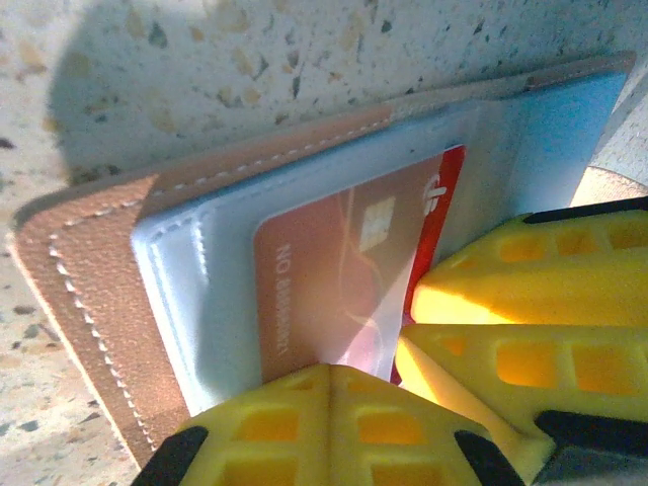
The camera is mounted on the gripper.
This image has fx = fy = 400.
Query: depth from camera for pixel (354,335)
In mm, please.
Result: Roughly 93 millimeters.
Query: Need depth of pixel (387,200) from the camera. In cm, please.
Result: 7.6 centimeters from the camera.
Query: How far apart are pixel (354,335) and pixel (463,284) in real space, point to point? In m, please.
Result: approx 0.031 meters
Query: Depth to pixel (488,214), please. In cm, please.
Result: The camera is 10.7 centimeters from pixel (488,214).
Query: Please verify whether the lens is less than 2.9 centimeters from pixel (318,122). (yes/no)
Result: No
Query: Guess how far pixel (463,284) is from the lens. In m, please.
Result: 0.100 meters.
